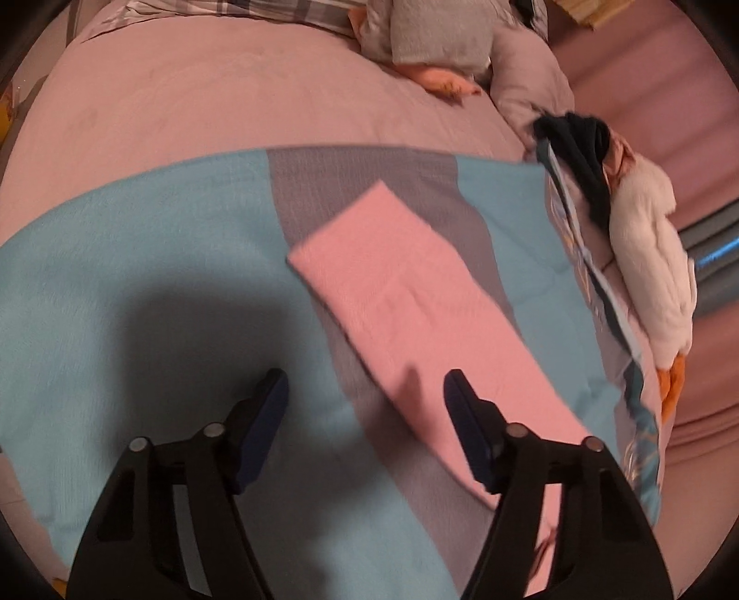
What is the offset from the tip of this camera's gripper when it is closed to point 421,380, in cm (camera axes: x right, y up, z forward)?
(2.8, -0.8, 1.7)

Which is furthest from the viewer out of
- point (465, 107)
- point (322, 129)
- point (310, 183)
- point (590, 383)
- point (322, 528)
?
point (465, 107)

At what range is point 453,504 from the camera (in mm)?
132

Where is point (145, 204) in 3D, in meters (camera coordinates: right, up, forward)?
(-0.111, 0.048, 0.101)

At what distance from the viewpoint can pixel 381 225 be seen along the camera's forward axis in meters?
0.166

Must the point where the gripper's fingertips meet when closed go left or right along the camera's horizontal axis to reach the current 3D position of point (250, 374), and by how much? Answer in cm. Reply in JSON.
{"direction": "left", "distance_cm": 5.1}

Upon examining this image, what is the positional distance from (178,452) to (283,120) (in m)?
0.198

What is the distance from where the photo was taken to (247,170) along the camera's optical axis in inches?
5.22

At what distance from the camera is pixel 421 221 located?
18.6cm

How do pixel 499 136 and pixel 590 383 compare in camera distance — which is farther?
pixel 499 136

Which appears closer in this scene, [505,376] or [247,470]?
[247,470]

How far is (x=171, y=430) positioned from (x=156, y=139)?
16.2 centimetres

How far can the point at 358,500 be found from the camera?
0.362 feet

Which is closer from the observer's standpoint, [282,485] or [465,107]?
[282,485]

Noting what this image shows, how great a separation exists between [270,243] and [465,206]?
16.6cm

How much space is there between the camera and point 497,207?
251mm

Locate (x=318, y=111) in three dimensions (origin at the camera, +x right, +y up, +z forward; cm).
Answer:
(-4.1, 14.8, 18.2)

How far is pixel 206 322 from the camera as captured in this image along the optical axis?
10.6 centimetres

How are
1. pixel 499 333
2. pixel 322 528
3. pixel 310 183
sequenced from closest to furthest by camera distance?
pixel 322 528, pixel 310 183, pixel 499 333

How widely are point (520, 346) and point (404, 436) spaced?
0.439ft

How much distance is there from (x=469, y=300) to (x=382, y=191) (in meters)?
0.095

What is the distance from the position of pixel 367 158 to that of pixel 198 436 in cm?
18.6

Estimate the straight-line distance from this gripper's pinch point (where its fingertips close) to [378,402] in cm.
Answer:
1.6

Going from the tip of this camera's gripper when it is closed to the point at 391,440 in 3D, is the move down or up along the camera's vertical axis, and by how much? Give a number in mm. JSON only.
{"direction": "down", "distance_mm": 35}

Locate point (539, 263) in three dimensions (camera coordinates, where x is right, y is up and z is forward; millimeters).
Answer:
(191, 43, 279)

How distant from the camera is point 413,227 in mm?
179

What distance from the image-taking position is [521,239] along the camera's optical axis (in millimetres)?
266
